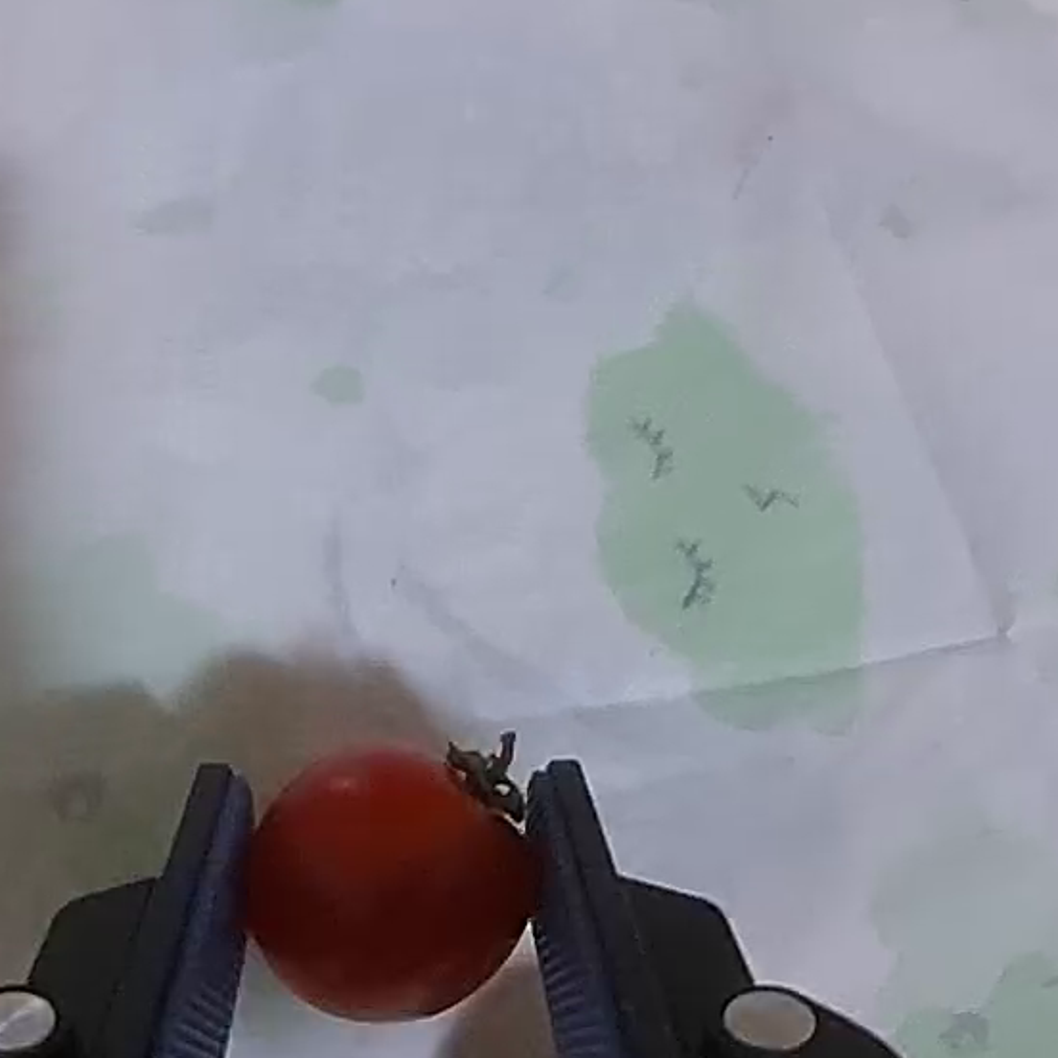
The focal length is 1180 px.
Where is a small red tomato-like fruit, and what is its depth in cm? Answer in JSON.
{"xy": [384, 888], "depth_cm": 10.8}
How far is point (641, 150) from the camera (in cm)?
21.5
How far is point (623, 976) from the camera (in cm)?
8.0
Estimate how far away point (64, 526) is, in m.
0.158
